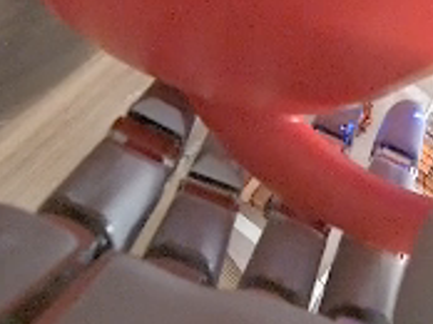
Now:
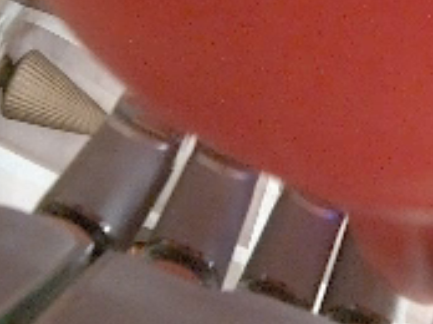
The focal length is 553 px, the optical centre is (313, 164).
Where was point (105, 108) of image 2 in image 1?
hidden
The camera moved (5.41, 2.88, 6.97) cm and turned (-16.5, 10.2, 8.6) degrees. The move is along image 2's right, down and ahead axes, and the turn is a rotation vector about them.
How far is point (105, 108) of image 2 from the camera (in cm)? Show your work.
Match in image 1: hidden, so can't triangulate
Depth ≈ 65.4 cm
